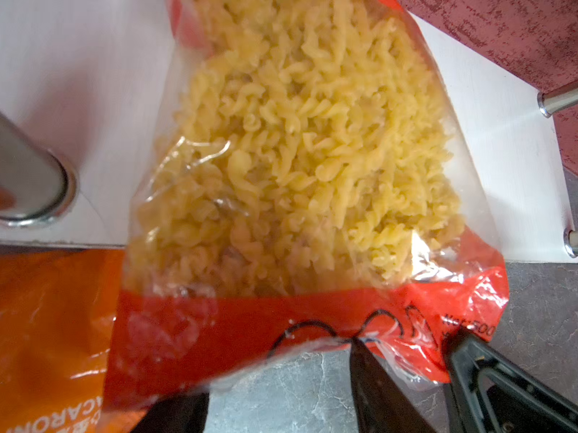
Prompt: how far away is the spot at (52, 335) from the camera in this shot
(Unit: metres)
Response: Looks like 0.100 m.

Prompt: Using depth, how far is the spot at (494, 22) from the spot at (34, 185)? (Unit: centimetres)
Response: Roughly 44.1 cm.

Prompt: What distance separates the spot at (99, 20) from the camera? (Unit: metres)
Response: Looks like 0.106 m.

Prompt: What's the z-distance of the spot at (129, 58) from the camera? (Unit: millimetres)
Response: The spot at (129, 58) sits about 109 mm away.

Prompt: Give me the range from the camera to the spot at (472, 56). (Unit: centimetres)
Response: Roughly 25.3 cm.

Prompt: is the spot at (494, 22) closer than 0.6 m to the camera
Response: yes

